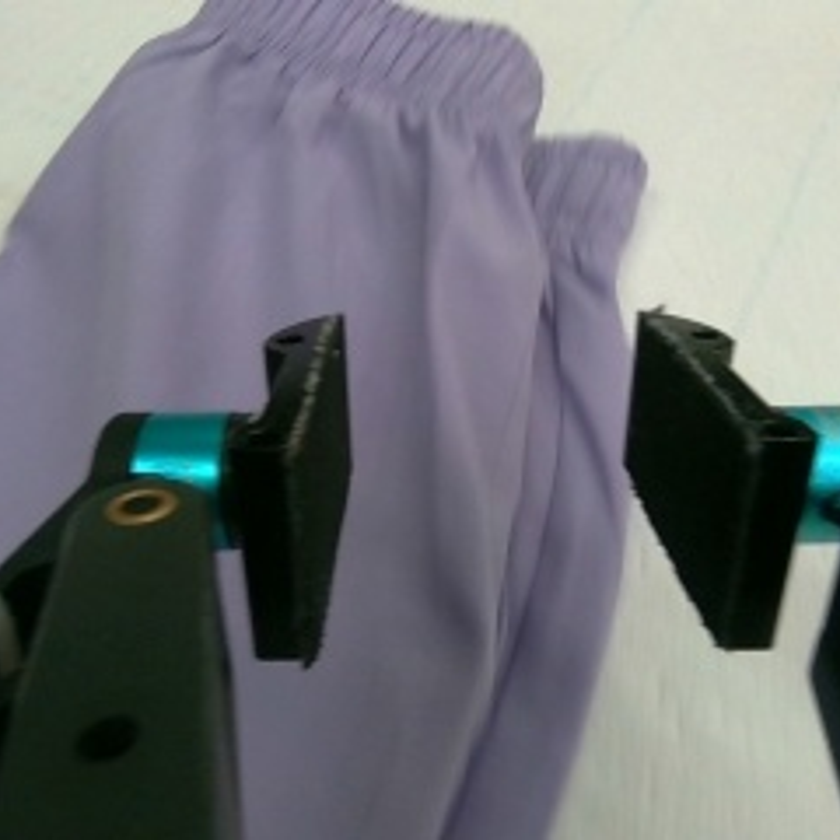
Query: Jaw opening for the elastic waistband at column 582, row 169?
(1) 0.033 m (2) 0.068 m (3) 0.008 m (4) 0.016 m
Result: 1
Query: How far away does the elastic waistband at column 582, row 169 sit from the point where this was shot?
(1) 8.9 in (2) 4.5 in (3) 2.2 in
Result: 1
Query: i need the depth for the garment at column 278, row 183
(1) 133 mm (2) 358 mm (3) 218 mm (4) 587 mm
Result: 3
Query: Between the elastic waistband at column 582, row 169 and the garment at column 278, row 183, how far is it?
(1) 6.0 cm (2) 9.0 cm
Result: 2
